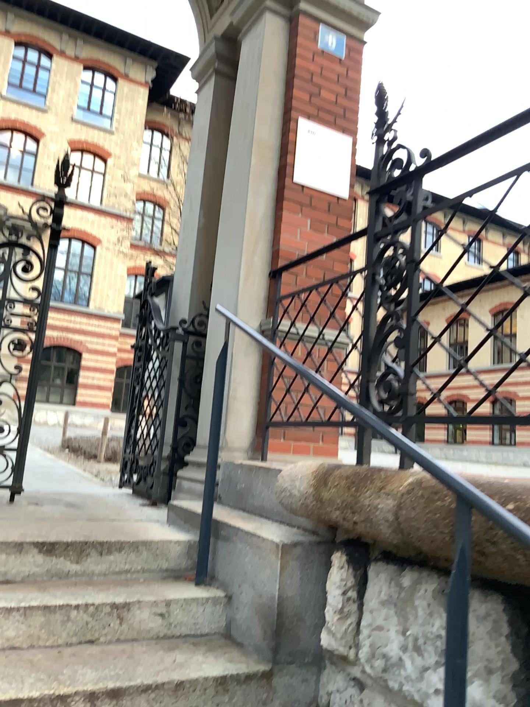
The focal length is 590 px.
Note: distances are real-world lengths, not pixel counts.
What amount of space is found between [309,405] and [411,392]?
1190mm

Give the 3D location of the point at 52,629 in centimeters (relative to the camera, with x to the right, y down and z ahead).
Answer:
(-68, 91, 189)

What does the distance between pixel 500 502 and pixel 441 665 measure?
1.35ft

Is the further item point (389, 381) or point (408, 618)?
point (389, 381)

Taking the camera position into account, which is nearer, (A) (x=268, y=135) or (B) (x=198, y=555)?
(B) (x=198, y=555)

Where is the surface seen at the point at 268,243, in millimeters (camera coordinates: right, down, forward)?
(22, -598, 3412)

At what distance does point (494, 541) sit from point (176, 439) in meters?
2.62

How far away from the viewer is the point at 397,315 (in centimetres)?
201

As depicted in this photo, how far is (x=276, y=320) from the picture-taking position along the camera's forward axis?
320 centimetres

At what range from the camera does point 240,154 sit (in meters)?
3.67

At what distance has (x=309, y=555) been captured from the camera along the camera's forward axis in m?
2.00

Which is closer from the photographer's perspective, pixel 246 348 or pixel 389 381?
pixel 389 381

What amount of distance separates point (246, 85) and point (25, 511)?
284 centimetres

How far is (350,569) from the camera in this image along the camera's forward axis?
187 cm

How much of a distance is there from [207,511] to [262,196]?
6.14 feet

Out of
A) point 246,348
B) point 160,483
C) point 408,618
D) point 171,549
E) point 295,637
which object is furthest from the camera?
point 160,483

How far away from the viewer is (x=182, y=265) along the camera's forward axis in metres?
4.18

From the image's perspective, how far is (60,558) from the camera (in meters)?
2.28

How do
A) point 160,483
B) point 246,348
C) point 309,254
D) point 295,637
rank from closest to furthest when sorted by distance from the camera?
point 295,637
point 309,254
point 246,348
point 160,483

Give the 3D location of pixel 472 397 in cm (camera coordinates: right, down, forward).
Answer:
(58, 14, 164)

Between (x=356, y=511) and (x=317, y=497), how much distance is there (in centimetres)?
22

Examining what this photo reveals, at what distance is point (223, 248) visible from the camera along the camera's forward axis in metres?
3.60

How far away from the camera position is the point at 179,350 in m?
3.85
